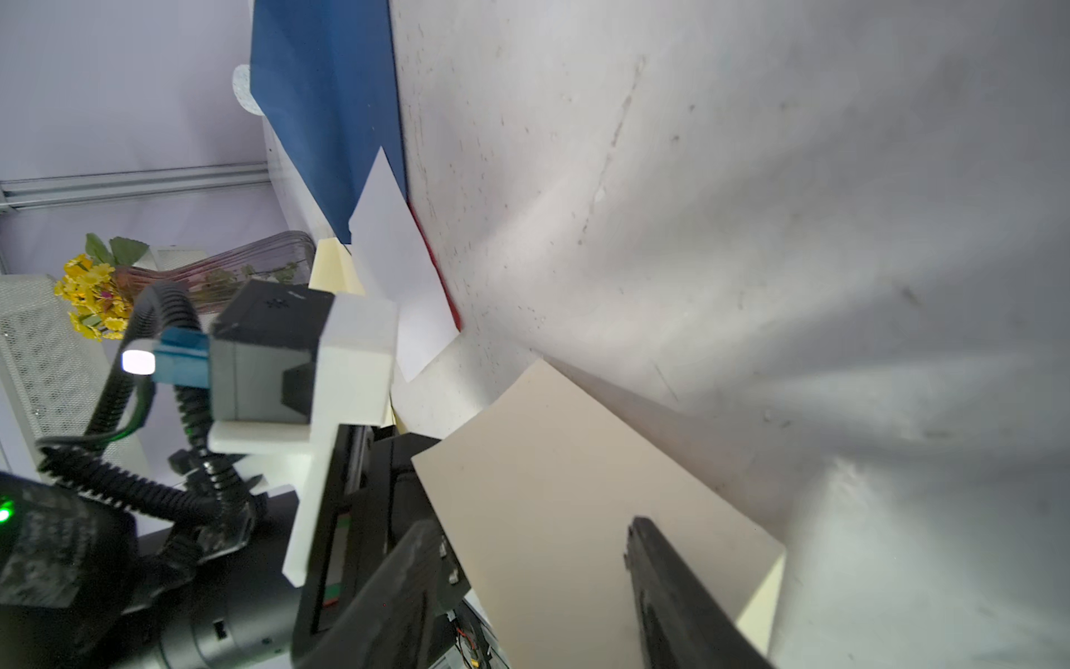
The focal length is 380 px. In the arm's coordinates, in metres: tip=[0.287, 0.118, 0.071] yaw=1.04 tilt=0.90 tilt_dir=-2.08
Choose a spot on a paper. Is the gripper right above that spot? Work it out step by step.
Paper: pixel (566, 475)
Where the gripper would land: (652, 445)
Error right in the picture ≈ -0.016 m
Error up in the picture ≈ -0.010 m
Picture right, in the arm's axes = (cos(yaw), sin(yaw)) = (cos(1.04), sin(1.04)) = (0.506, 0.862)
Picture up, in the arm's axes = (-sin(yaw), cos(yaw)) = (-0.862, 0.506)
Move = error right * picture right + error up * picture up = -0.016 * (0.506, 0.862) + (-0.010) * (-0.862, 0.506) = (0.001, -0.019) m
Goal = tip + move = (0.287, 0.118) + (0.001, -0.019) = (0.288, 0.099) m
Length of the move = sqrt(0.001^2 + (-0.019)^2) = 0.019 m
Lined up (within 0.02 m)? 0.019 < 0.02, so yes
